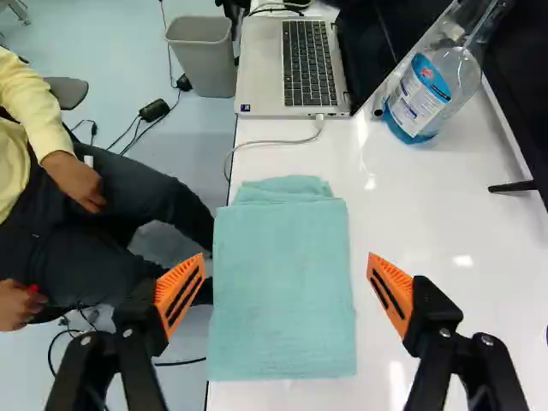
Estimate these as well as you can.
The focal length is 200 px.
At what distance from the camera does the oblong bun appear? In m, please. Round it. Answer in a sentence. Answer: There isn't an oblong bun in this view.
Find the depth of the spot at (228, 284). In m, please. Round it. Answer in a sentence. Answer: The spot at (228, 284) has a depth from the camera of 0.28 m.
How far away from the viewer does the laptop at (295, 68) sit? In m, please. Round it. Answer in a sentence. Answer: Along the camera's viewing axis, the laptop at (295, 68) is 0.43 m out.
Find the green towel and give the pixel. Answer: (283, 308)
Find the grey bin and give the pixel. Answer: (203, 54)
